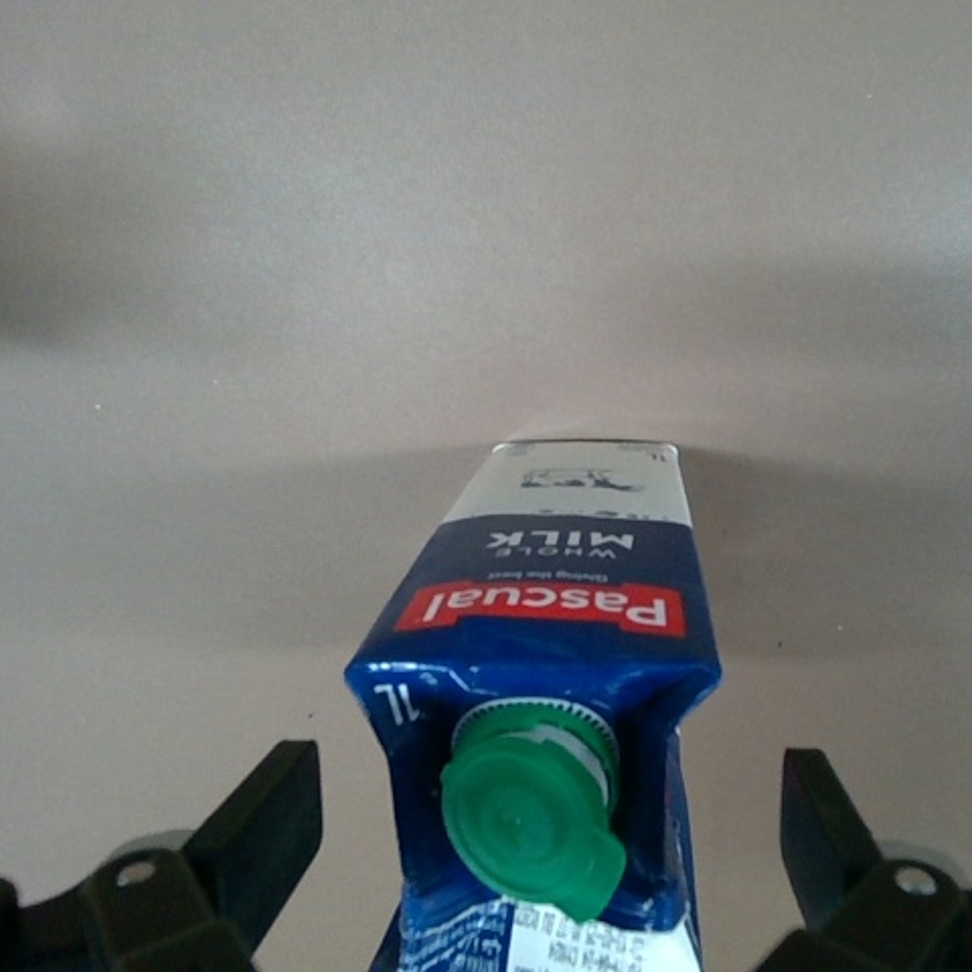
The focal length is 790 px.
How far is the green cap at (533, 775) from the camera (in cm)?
12.8
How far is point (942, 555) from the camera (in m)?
0.33
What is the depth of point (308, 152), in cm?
29.3
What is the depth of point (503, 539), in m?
0.19
